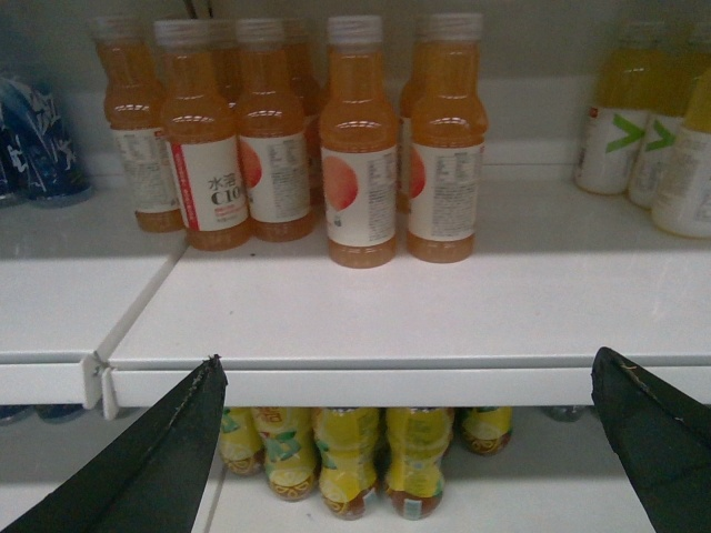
Of point (53, 435) and point (472, 360), the one nearer the lens is point (472, 360).
Point (634, 56) and point (53, 435) sit about 85 cm from each other.
The distance between the lens and point (571, 99) is 52 cm.
Measured from the camera, point (43, 193) sits behind point (251, 116) by 13 cm.
Point (634, 56) appears at a camera distance of 46 cm.
Measured from the camera, point (588, 278) is 38 cm away.
